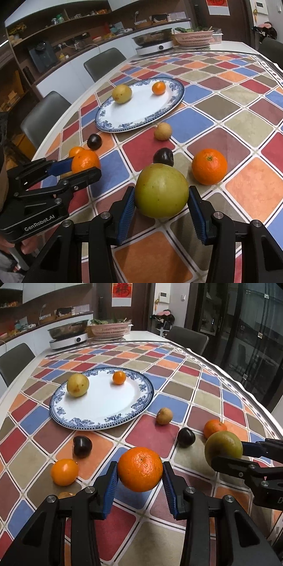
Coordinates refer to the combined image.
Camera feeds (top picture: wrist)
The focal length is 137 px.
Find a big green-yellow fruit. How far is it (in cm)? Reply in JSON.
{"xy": [162, 190], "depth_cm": 9.8}
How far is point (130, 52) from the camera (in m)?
1.499
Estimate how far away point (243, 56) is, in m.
0.416
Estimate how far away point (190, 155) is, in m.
0.180
